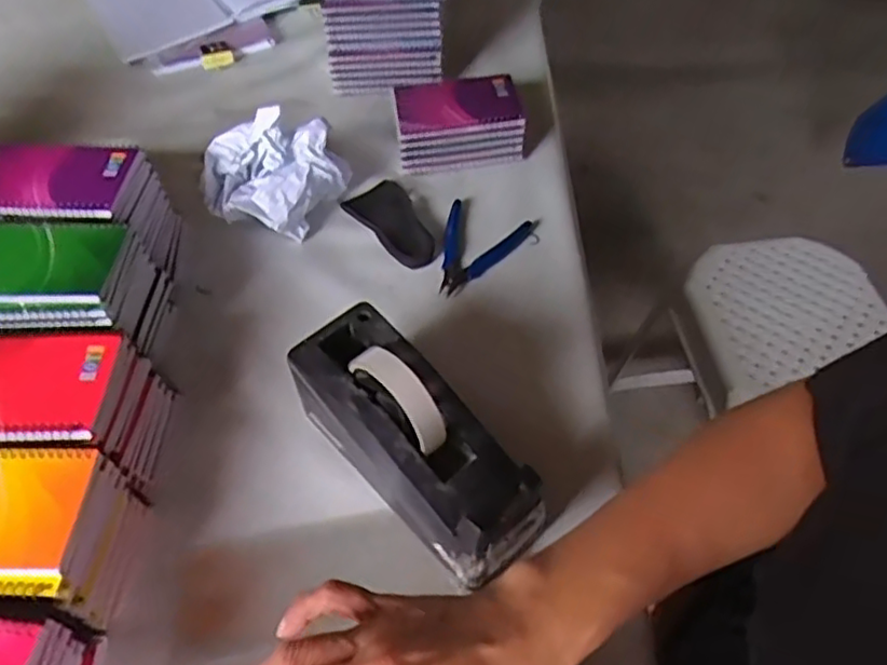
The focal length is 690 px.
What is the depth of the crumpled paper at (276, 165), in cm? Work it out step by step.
Opposite edges: (206, 149), (346, 191)
True span across the line of sight: about 14.3 cm
Span in pixels = sqrt((346 - 206)^2 + (191 - 149)^2) = 146 px
Distance = focal length * true span / span in pixels = 690 * 14.3 / 146 = 67.6 cm
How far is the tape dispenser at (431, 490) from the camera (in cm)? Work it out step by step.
Opposite edges: (315, 331), (521, 555)
True span across the line of sight: about 21.9 cm
Span in pixels = sqrt((521 - 315)^2 + (555 - 331)^2) = 304 px
Distance = focal length * true span / span in pixels = 690 * 21.9 / 304 = 49.7 cm
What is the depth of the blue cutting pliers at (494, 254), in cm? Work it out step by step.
Opposite edges: (463, 203), (440, 291)
True span across the line of sight: about 8.9 cm
Span in pixels = sqrt((463 - 440)^2 + (291 - 203)^2) = 91 px
Distance = focal length * true span / span in pixels = 690 * 8.9 / 91 = 67.5 cm
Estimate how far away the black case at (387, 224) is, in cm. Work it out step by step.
Opposite edges: (363, 193), (433, 260)
True span across the line of sight: about 9.8 cm
Span in pixels = sqrt((433 - 363)^2 + (260 - 193)^2) = 97 px
Distance = focal length * true span / span in pixels = 690 * 9.8 / 97 = 69.7 cm
